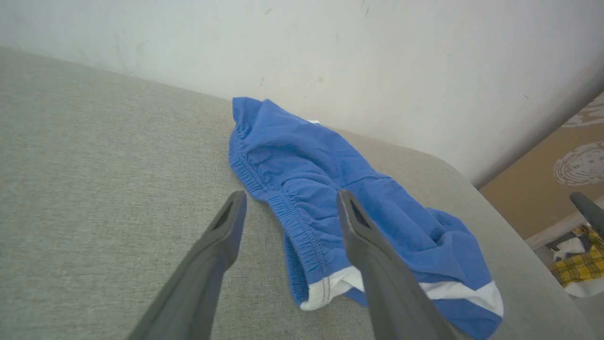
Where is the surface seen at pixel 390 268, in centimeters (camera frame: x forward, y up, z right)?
(6.6, -2.9, 2.6)

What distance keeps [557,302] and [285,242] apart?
19.05 inches

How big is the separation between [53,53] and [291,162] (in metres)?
0.491

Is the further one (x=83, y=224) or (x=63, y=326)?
(x=83, y=224)

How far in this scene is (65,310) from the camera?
0.397 ft

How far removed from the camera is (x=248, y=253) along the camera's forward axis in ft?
0.608

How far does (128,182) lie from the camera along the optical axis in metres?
0.187

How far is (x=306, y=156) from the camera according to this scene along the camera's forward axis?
248mm

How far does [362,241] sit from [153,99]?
313 mm

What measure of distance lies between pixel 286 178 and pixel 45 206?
173 millimetres

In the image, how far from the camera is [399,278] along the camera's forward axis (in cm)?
6.3

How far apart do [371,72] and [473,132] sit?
1.631 ft

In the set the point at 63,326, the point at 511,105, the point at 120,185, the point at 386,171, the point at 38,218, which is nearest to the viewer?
the point at 63,326

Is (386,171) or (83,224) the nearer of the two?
(83,224)

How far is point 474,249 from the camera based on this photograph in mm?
244

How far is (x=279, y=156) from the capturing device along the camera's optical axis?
0.234 meters

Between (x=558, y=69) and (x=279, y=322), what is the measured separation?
1035mm

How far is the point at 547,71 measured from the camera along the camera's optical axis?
66.2 centimetres

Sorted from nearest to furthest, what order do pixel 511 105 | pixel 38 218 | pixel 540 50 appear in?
1. pixel 38 218
2. pixel 540 50
3. pixel 511 105

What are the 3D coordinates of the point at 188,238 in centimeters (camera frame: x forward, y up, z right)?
(17.3, -5.5, -8.2)

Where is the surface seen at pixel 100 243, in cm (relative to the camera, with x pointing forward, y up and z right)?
(14.9, -5.1, -12.9)

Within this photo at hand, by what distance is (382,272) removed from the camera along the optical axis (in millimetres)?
66

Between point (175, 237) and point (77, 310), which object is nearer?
point (77, 310)
